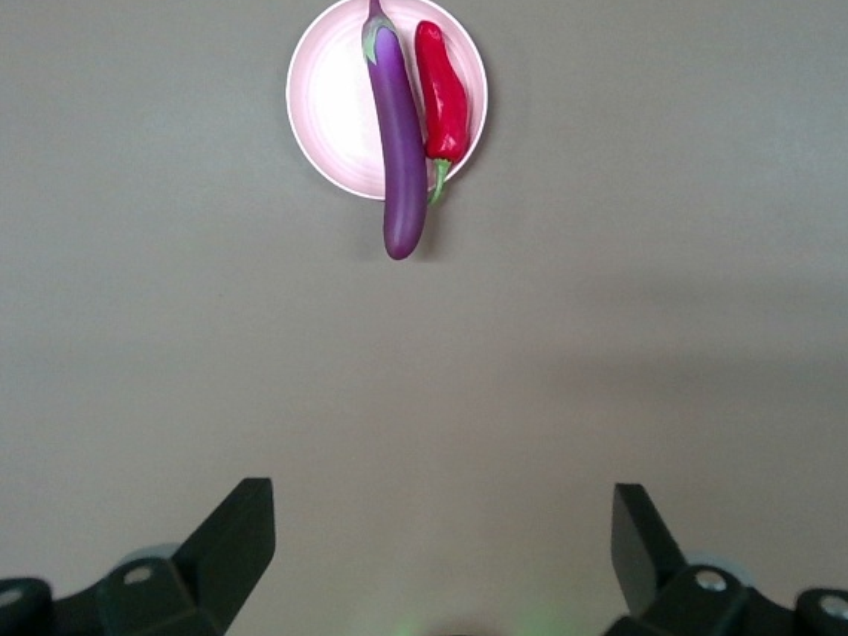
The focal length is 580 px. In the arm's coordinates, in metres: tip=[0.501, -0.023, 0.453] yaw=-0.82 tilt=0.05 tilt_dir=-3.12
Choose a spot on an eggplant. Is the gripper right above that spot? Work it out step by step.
Eggplant: at (397, 121)
Where the gripper would land: (486, 302)
Offset right in the picture ≈ -0.078 m
Offset up in the picture ≈ 0.181 m
Picture right, in the arm's axes = (cos(yaw), sin(yaw)) = (cos(-0.82), sin(-0.82)) = (0.682, -0.731)
Picture up, in the arm's axes = (-sin(yaw), cos(yaw)) = (0.731, 0.682)
Move = offset right × picture right + offset up × picture up = -0.078 × (0.682, -0.731) + 0.181 × (0.731, 0.682) = (0.079, 0.180) m
Target = tip + move = (0.501, -0.023) + (0.079, 0.180) = (0.580, 0.157) m
Length of the move = √(0.079² + 0.180²) = 0.197 m
Lined up (within 0.02 m)? 0.197 ≥ 0.02, so no
